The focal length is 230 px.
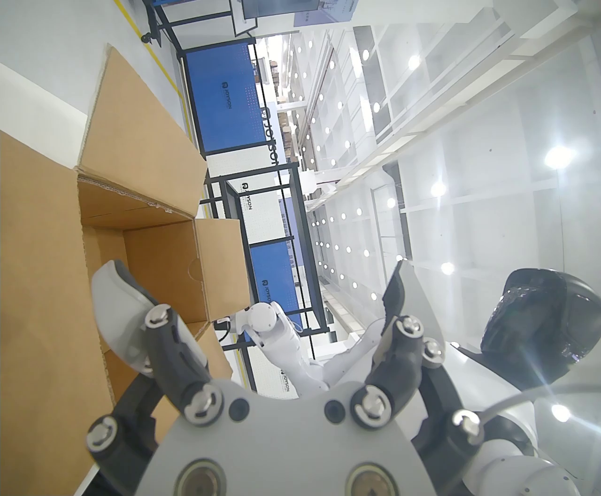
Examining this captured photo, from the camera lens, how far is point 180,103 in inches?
113.41

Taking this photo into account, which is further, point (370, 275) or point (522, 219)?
point (370, 275)

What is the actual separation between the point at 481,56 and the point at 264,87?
11.039ft

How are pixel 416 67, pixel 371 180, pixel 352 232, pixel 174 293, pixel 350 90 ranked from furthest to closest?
1. pixel 352 232
2. pixel 371 180
3. pixel 350 90
4. pixel 416 67
5. pixel 174 293

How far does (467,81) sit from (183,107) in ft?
14.163

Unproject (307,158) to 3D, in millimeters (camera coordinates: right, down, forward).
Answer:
(596, -2722, 6488)

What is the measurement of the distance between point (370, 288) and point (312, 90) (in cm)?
544.1

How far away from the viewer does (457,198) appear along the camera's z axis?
3989mm

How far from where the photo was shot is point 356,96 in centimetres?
496.7

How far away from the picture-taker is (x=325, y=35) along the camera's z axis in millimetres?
4279

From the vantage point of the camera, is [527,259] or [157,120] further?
[527,259]

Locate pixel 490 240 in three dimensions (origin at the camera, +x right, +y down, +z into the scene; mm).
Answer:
(3436, -199, 3638)

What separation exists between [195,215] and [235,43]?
4.098 metres

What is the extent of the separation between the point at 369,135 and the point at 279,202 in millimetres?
3420

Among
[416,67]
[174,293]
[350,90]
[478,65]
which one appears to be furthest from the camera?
[350,90]

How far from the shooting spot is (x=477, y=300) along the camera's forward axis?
3.918 meters

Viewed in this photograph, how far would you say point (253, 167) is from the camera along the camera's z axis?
11.216 ft

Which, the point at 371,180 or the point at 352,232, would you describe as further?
the point at 352,232

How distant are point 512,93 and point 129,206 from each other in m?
5.132

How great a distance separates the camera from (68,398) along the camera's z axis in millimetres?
135

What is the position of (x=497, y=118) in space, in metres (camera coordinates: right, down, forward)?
(3.342, -2.114, 3.288)

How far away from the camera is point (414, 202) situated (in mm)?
4726

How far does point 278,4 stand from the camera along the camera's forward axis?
7.129 feet
